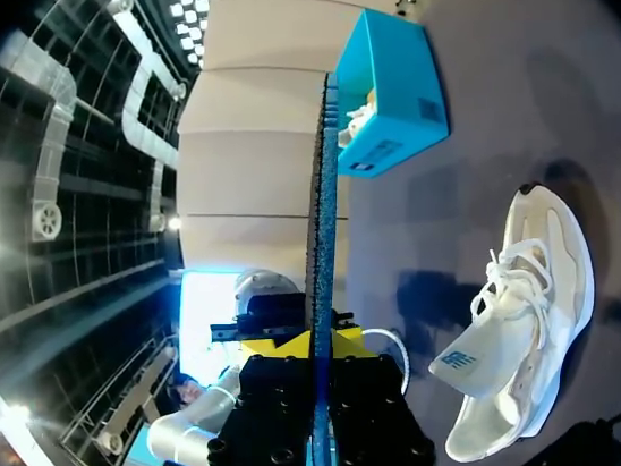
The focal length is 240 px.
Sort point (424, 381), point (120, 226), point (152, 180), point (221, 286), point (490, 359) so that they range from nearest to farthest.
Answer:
point (490, 359), point (424, 381), point (221, 286), point (120, 226), point (152, 180)

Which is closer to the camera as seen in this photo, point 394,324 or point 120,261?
point 394,324

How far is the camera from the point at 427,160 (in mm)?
405

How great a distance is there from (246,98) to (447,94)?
1.78 meters

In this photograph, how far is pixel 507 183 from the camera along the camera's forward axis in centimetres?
22.3

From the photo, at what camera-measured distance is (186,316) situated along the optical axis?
1.63 metres

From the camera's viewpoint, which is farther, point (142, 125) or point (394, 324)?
point (142, 125)

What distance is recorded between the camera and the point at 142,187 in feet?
15.54

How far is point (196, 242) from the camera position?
6.088 ft

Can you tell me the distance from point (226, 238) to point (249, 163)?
63.2cm

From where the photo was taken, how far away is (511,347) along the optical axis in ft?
0.35

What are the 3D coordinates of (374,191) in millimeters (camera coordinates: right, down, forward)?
(184, -123, 666)

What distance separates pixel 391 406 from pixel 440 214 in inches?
15.05

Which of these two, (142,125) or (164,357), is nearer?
(142,125)

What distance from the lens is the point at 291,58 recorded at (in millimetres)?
1733

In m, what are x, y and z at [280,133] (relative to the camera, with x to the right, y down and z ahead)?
(-0.232, -0.757, 1.691)

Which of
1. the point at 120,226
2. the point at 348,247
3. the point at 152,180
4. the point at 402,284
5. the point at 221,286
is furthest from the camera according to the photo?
the point at 152,180

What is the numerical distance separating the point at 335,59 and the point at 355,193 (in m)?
1.72

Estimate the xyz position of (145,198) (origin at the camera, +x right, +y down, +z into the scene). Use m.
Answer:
(-4.147, -0.902, 4.923)

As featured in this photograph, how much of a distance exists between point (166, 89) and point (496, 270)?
23.096 feet

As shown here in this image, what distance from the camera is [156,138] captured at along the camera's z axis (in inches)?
190.20

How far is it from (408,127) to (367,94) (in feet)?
1.46

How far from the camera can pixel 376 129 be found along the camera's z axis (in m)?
0.36
